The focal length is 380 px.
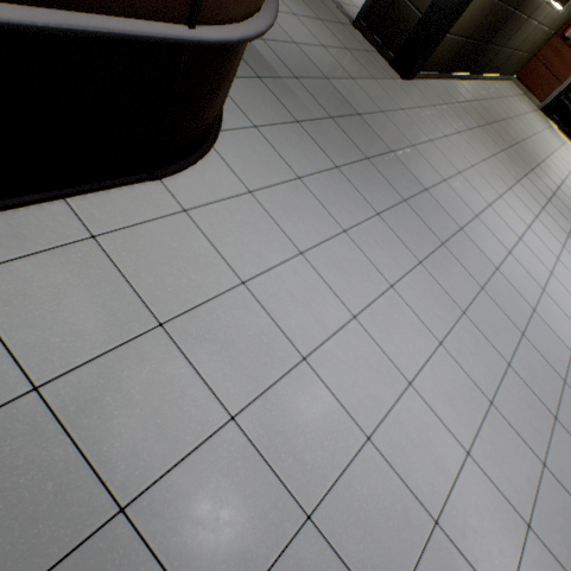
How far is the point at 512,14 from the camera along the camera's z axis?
5993 millimetres

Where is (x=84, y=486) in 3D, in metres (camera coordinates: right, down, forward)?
(-0.65, 0.65, 1.20)

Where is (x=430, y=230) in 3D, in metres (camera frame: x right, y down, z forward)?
(1.25, -0.46, 3.28)

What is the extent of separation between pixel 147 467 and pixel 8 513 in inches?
15.5

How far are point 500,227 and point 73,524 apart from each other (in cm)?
443

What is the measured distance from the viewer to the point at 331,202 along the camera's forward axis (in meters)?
2.78

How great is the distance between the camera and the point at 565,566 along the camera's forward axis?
194 cm

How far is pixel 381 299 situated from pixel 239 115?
1.65 metres

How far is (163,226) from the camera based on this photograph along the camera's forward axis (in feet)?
6.36

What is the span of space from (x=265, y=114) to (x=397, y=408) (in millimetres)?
2326

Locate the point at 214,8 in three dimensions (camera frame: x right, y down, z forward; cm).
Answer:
(-27, -105, 155)

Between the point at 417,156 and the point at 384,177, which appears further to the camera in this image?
the point at 417,156

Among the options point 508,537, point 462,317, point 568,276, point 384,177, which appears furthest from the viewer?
point 568,276

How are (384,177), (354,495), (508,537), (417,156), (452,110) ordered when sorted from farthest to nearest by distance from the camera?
(452,110)
(417,156)
(384,177)
(508,537)
(354,495)

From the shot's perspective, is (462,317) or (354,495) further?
(462,317)

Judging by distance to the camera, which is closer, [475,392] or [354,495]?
[354,495]

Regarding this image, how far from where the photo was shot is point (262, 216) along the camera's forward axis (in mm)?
2339

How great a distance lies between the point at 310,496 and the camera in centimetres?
151

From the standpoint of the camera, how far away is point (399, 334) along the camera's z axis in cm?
235

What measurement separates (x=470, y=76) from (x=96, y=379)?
26.4 ft

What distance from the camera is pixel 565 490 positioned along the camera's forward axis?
2.28 m

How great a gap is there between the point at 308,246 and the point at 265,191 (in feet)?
1.49

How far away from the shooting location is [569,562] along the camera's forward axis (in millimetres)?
1970
